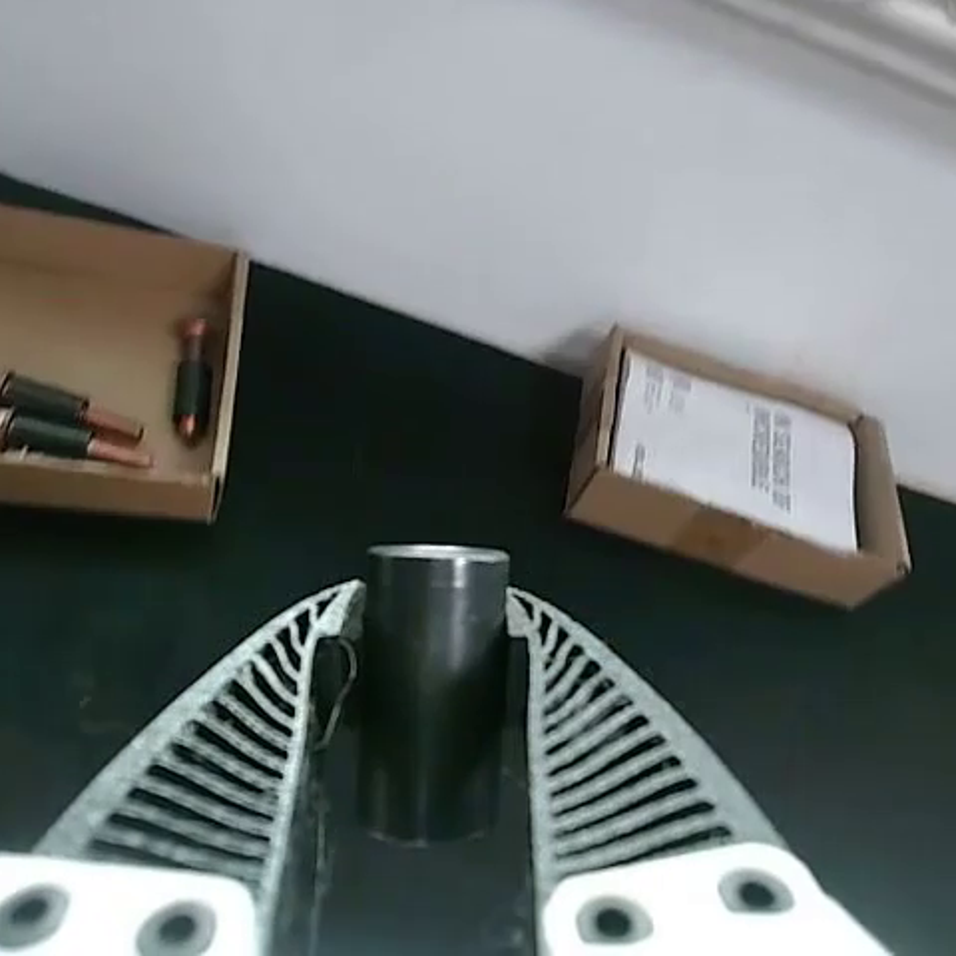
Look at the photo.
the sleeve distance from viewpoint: 0.12 m
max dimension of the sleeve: 0.04 m
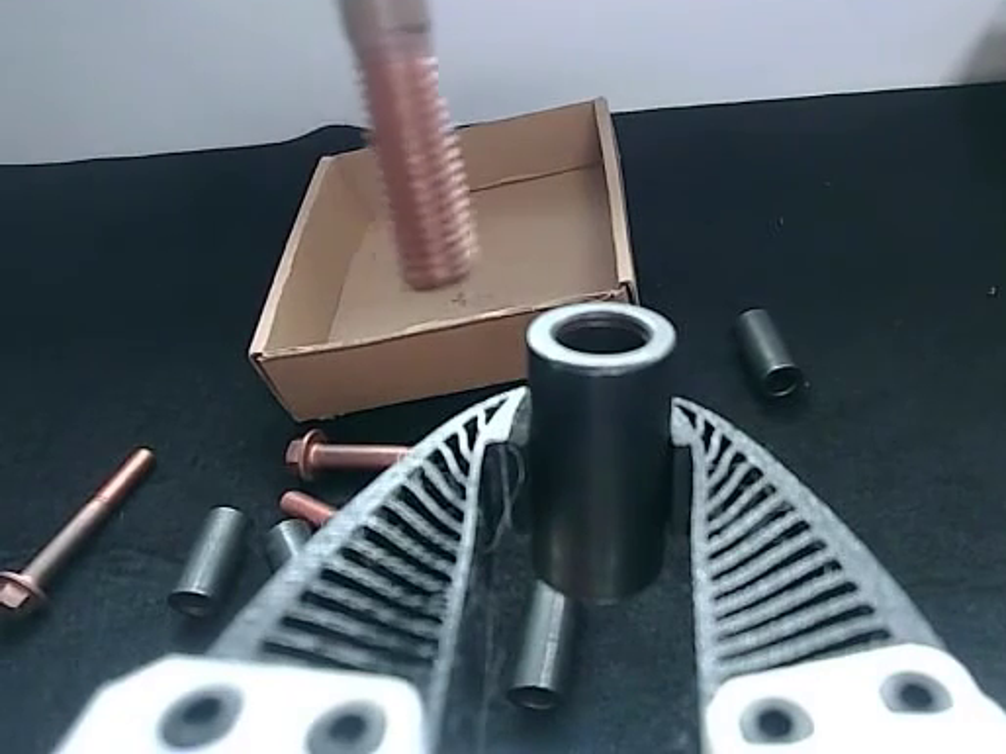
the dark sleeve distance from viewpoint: 0.12 m
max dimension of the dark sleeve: 0.04 m
